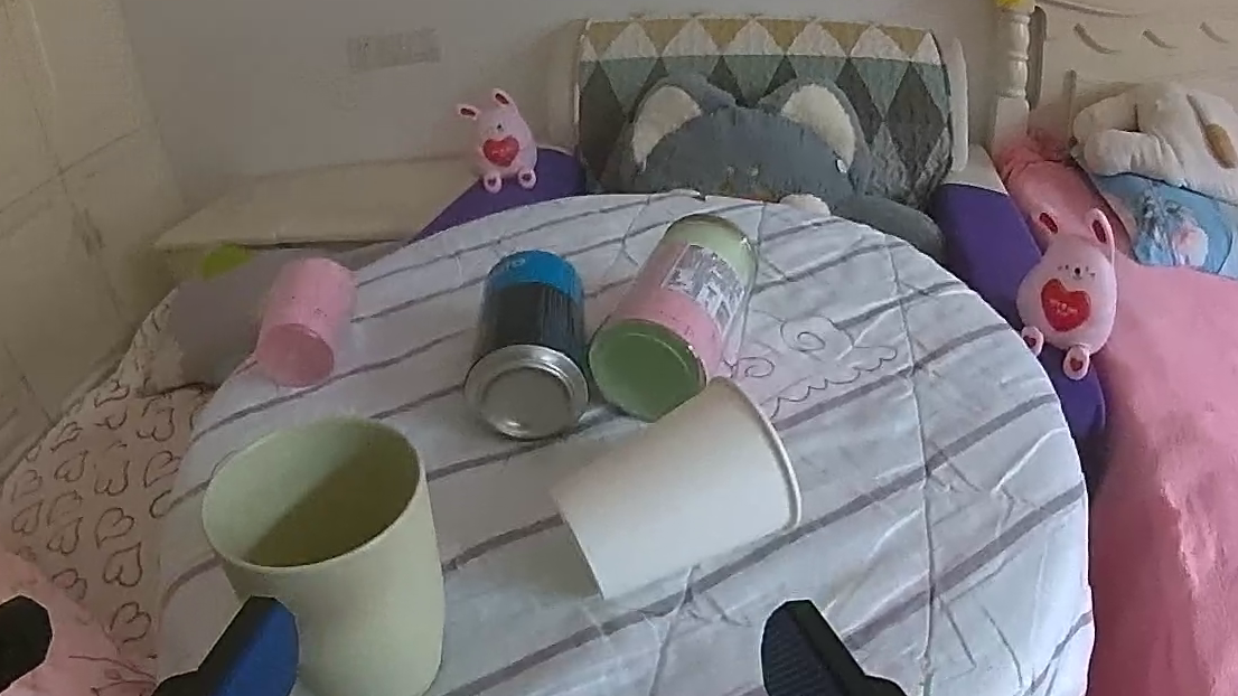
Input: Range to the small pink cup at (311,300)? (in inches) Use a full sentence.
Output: In this image, the depth of the small pink cup at (311,300) is roughly 17.6in.
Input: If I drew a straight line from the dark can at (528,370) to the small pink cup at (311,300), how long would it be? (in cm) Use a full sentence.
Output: Taking depth into account, the dark can at (528,370) and the small pink cup at (311,300) are 18.2cm apart.
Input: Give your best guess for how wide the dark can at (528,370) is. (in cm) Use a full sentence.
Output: To fit around the dark can at (528,370), the fingers should spread 5.9cm.
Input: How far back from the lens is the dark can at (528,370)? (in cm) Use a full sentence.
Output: The dark can at (528,370) sits 35.4cm from the camera.
